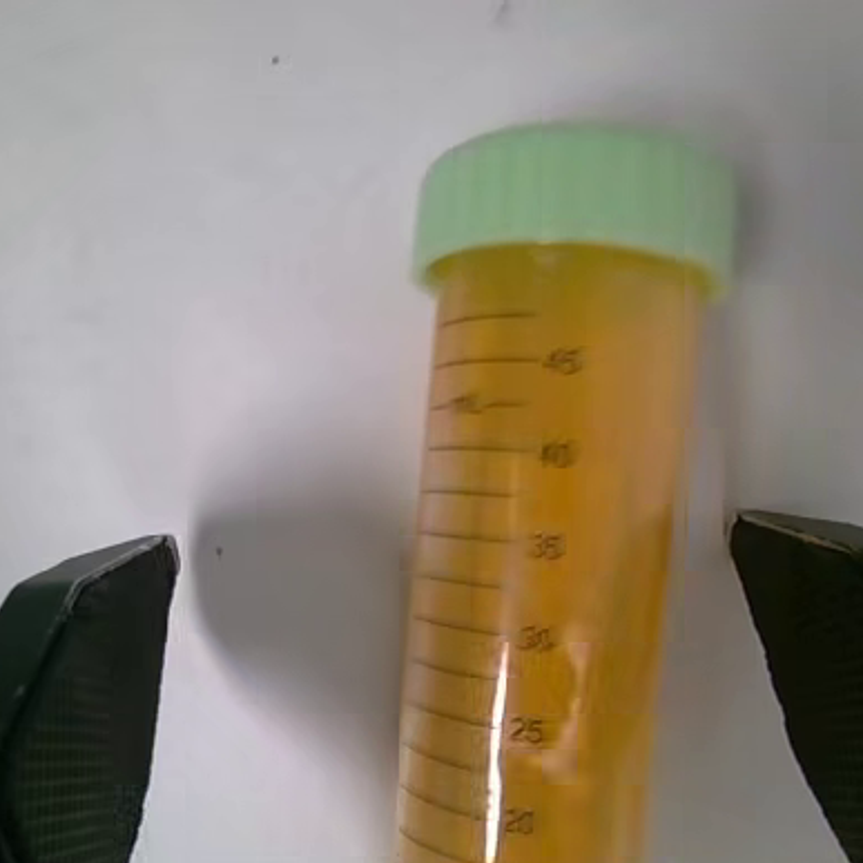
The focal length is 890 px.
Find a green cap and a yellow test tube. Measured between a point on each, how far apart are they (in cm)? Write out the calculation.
Green cap: at (585, 183), depth ≈ 8.4 cm
Yellow test tube: at (574, 239), depth ≈ 8.3 cm
Difference in the image plane ≈ 0.6 cm
Depth difference = 8.4 - 8.3 = 0.1 cm
Straight-line distance = √(difference in the image plane² + depth difference²) = √(0.6² + 0.1²) = 0.6 cm
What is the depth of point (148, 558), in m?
0.093
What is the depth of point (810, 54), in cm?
10.1
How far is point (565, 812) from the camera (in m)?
0.089
